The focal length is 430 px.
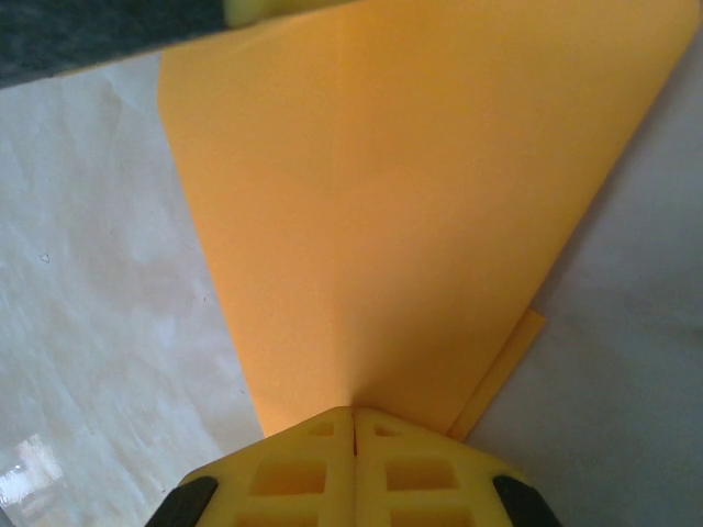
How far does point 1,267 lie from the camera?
17.9 cm

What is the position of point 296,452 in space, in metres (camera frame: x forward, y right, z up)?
(0.071, -0.009, -0.031)

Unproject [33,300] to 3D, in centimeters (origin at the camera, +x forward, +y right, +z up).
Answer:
(16.8, -12.5, -1.3)

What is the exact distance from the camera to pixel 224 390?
11.6 cm

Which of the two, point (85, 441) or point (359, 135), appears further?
point (85, 441)

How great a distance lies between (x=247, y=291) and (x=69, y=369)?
10.8 centimetres

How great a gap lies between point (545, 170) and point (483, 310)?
0.02 m

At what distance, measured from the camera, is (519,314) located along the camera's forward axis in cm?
7.0

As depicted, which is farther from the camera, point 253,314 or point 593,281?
point 253,314

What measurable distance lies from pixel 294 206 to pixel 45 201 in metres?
0.11

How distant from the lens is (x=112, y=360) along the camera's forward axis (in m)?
0.14

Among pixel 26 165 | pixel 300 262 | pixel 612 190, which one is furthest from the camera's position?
pixel 26 165

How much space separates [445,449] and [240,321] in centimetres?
5.8

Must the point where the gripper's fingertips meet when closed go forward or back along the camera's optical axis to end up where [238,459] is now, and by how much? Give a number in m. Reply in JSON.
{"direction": "back", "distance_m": 0.024}

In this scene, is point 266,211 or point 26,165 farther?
point 26,165

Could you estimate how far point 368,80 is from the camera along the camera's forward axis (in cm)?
7.3

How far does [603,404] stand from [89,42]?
8.1cm

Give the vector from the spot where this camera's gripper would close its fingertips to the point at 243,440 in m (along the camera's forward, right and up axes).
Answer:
(0.022, -0.030, -0.011)

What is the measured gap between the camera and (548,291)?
6.8 cm

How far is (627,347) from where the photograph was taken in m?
0.06

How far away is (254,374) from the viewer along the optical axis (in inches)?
4.20

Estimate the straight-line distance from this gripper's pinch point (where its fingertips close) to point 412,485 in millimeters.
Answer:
23

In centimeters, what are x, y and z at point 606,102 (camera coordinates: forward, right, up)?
(5.7, 3.4, 2.2)

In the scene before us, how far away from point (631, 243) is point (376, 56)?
1.92 inches

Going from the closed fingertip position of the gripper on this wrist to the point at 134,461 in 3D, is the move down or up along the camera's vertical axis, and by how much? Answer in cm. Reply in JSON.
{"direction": "down", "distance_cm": 3.2}

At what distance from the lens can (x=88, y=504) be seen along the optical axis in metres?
0.18

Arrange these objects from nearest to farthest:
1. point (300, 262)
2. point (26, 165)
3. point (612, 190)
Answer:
point (612, 190) < point (300, 262) < point (26, 165)
